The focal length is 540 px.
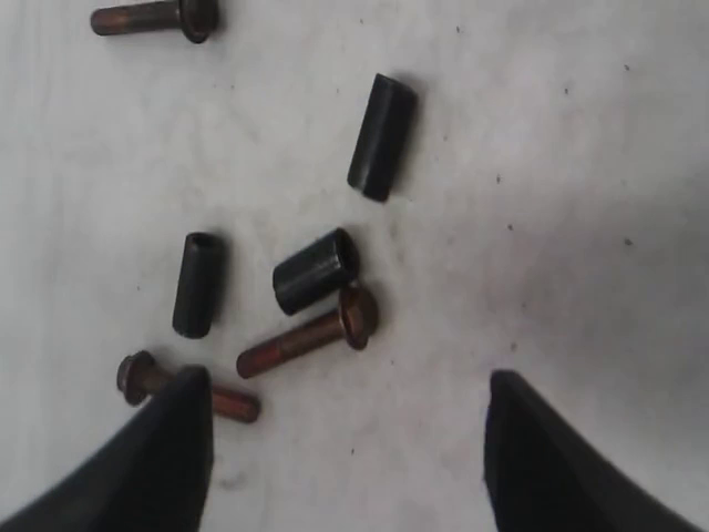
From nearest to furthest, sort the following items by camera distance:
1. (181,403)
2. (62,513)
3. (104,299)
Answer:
1. (62,513)
2. (181,403)
3. (104,299)

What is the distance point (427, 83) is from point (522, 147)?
0.038m

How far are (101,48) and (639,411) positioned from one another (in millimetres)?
252

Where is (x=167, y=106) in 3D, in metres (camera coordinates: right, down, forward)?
(-0.081, -0.057, 0.231)

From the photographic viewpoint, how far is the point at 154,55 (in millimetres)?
228

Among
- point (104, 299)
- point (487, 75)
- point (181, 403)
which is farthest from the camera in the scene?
point (104, 299)

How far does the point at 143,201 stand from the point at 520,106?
0.549 ft

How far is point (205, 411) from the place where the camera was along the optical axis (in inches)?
4.24

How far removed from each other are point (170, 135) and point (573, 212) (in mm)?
164

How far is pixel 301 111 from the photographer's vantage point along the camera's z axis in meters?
0.206

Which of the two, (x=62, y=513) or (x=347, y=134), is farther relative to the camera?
(x=347, y=134)

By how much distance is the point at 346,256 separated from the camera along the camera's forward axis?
0.197m

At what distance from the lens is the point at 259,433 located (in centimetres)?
23.3

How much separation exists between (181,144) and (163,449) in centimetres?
16.8

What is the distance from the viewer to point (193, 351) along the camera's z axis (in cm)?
24.8

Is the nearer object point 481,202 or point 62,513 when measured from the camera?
point 62,513

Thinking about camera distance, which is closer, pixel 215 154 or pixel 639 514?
pixel 639 514

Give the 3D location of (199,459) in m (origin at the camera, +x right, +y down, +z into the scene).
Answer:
(-0.030, 0.040, 0.103)

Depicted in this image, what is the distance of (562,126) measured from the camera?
0.170 metres

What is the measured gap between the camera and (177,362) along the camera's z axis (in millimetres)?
253

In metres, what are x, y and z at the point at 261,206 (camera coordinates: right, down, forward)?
(-0.040, -0.015, 0.222)

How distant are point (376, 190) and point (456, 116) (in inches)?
1.42

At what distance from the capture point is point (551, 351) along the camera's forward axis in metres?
0.183
